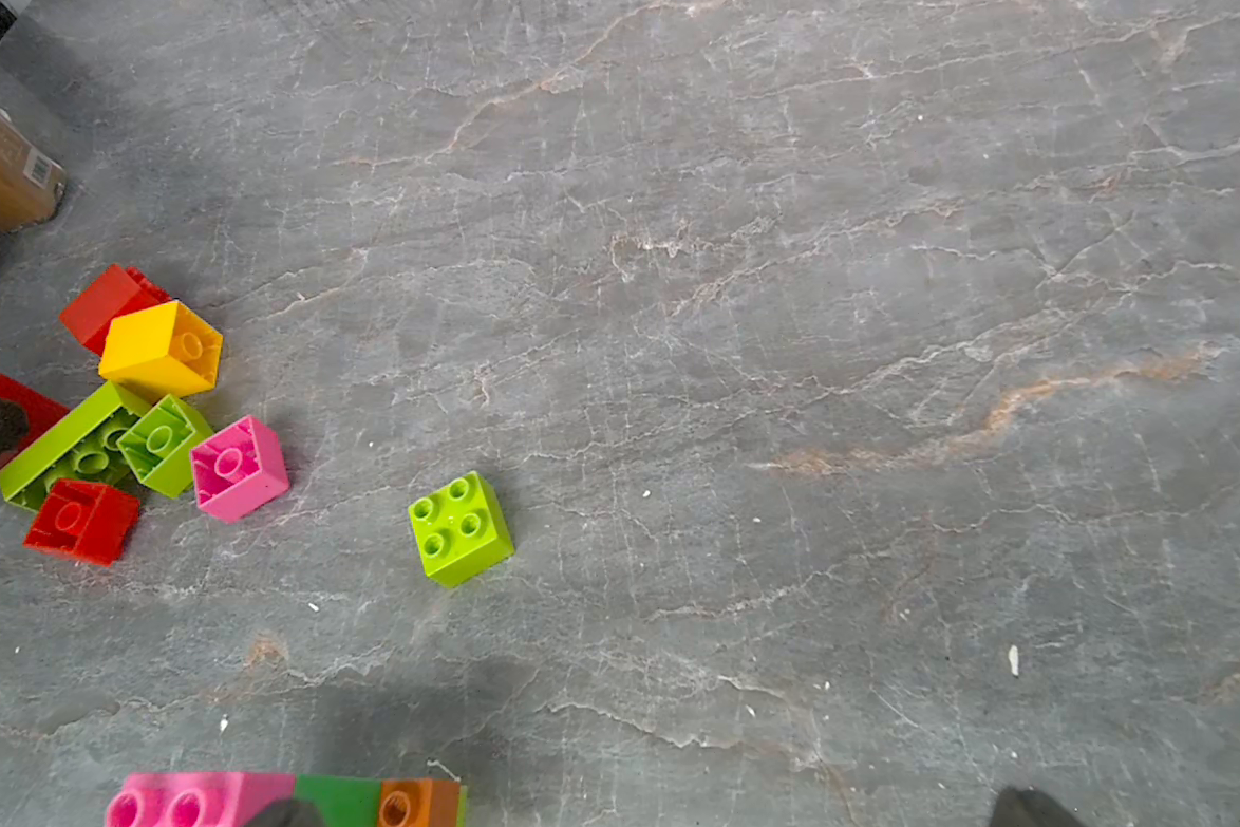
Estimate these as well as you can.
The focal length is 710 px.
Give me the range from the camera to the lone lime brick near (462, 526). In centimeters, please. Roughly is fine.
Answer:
Estimated at 28cm.
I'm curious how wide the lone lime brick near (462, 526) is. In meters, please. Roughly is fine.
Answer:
Around 0.04m, I'd say.
